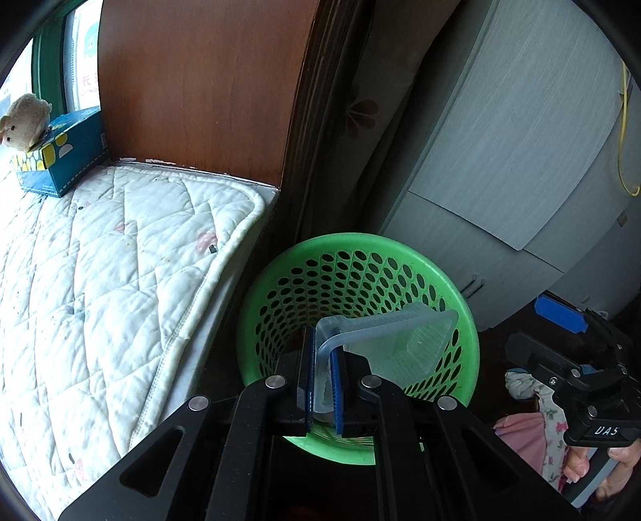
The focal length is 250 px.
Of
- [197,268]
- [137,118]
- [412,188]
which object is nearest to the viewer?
[197,268]

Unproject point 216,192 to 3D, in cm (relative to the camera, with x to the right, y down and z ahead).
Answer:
(-11.0, -8.6, 23.8)

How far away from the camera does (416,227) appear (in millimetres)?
542

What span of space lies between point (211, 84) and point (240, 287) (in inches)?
8.22

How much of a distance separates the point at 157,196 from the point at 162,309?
0.466 ft

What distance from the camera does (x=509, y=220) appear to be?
438mm

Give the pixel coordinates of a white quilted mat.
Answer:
[100,281]

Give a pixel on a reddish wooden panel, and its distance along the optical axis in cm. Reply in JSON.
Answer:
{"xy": [192, 80], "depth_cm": 16.9}

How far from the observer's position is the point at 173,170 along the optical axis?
0.823 feet

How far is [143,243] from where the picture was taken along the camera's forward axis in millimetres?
184

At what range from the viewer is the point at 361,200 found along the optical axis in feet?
2.175

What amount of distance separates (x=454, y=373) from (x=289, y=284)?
23.7 cm

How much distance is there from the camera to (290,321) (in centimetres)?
36.8

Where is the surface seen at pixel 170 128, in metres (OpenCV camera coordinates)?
(-0.177, -0.172, 0.216)

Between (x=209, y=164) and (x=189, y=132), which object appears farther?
(x=209, y=164)

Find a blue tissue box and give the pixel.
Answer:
[64,156]

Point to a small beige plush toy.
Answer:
(25, 120)

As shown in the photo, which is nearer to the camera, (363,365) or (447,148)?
(363,365)

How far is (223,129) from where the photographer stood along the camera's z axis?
0.215 m

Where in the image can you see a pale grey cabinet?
(521, 140)

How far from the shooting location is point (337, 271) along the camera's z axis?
0.354 meters

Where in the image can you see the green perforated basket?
(461, 305)

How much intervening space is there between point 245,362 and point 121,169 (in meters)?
0.307
